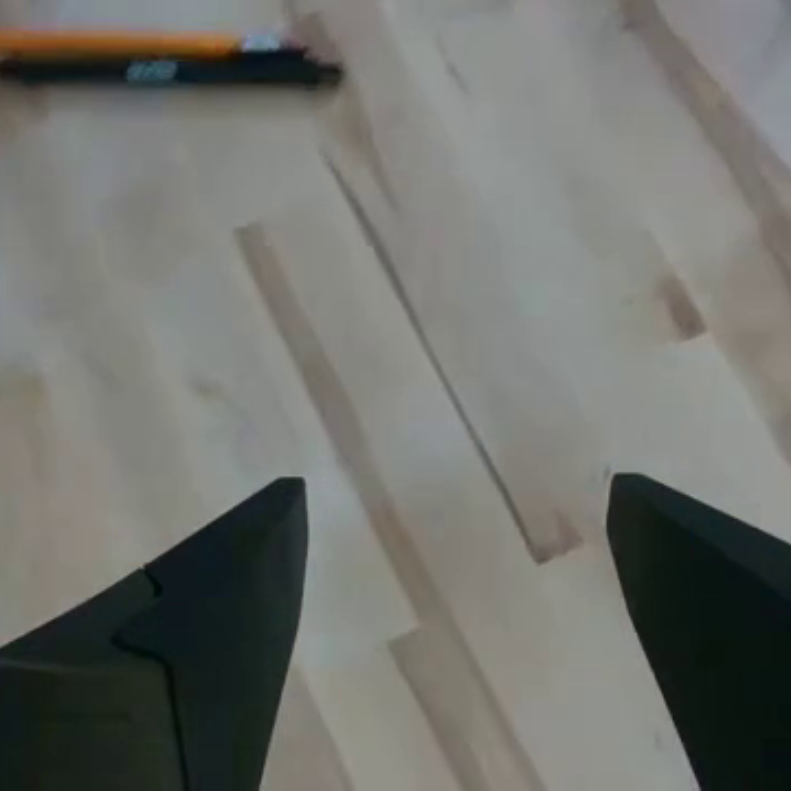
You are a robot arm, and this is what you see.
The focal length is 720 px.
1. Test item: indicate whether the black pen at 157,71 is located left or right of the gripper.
left
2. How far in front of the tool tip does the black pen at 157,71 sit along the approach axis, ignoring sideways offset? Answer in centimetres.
about 19.6 centimetres
